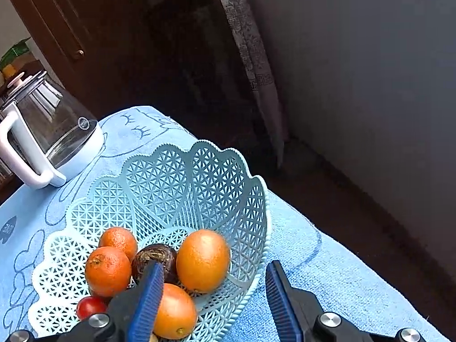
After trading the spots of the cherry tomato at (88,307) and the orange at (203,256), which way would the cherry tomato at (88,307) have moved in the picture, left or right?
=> right
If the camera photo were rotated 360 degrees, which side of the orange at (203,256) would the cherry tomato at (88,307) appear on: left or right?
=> left
